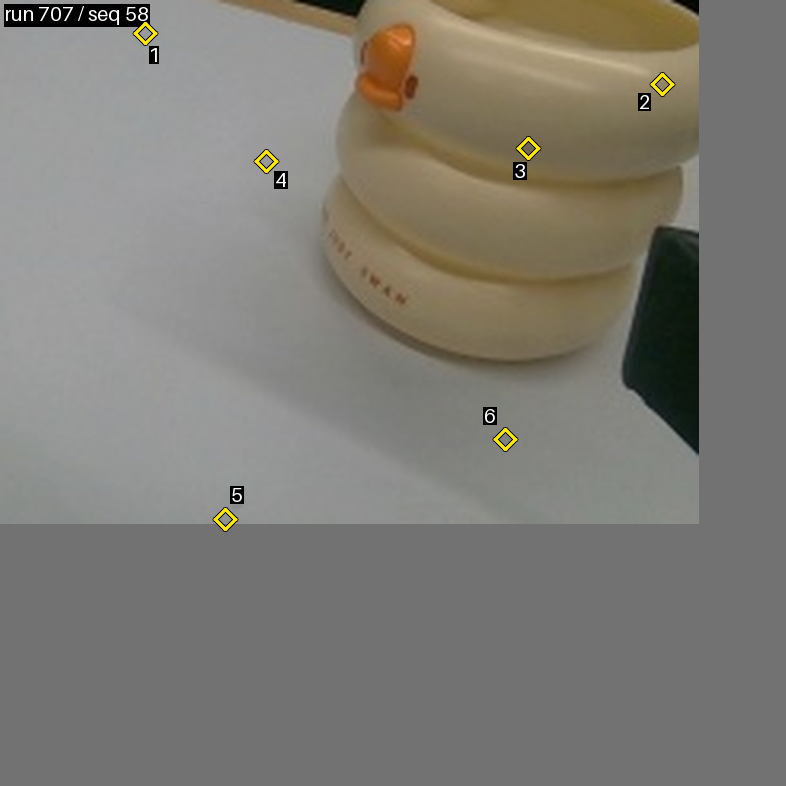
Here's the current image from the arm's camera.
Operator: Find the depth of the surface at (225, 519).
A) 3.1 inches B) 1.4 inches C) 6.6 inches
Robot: C)
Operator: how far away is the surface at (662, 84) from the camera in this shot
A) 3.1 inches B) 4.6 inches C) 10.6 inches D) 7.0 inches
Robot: D)
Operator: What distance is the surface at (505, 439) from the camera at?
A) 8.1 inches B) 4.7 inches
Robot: A)
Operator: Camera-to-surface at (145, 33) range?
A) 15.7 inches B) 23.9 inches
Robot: A)
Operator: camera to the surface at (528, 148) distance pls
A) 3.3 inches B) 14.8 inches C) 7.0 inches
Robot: C)
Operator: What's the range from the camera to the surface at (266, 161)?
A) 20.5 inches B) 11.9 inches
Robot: B)
